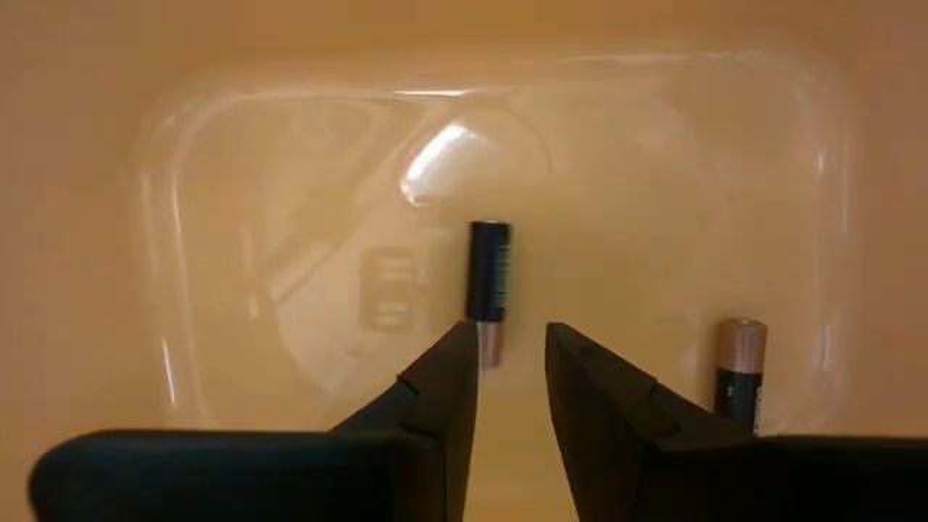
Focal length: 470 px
Input: Sanity check: how long is the black-and-copper Duracell battery at column 490, row 232 really (m)? Answer in a sentence.
Output: From one end to the other, the black-and-copper Duracell battery at column 490, row 232 is roughly 0.056 m.
Input: How far should the jaws open to grab the black-and-copper Duracell battery at column 490, row 232 (m)? Answer in a sentence.
Output: The width of the black-and-copper Duracell battery at column 490, row 232 is 0.014 m.
